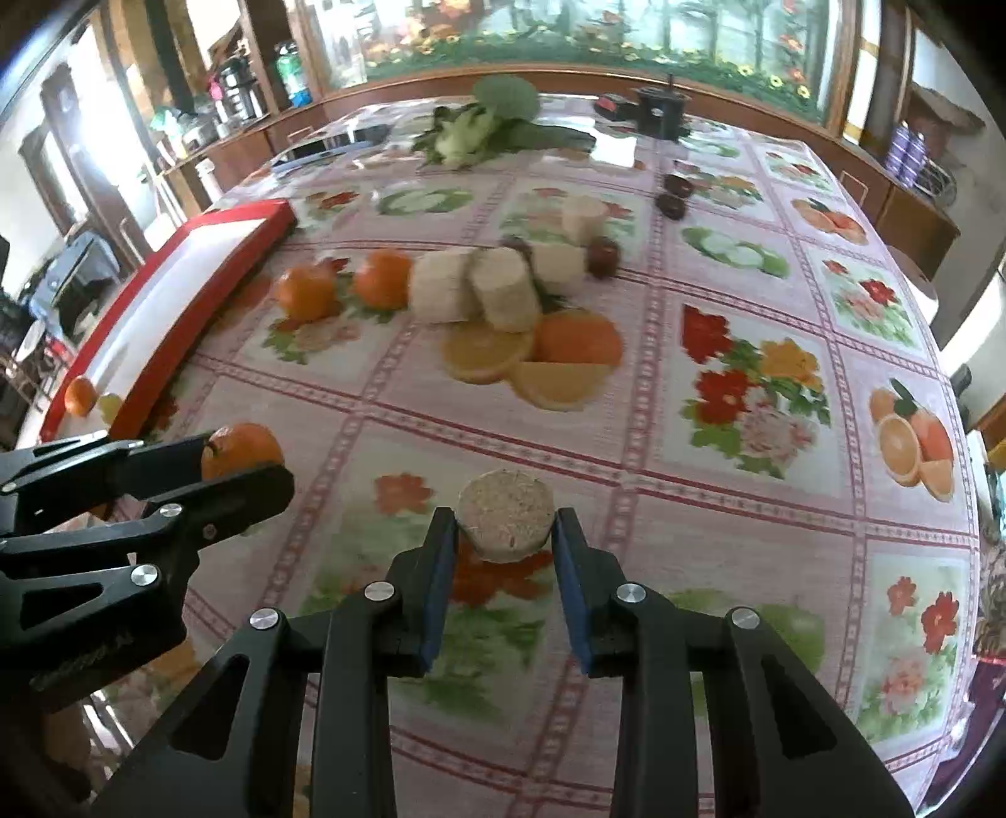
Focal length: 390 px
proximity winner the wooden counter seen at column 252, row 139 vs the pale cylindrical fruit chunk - The pale cylindrical fruit chunk.
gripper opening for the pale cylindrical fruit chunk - 2.9 cm.
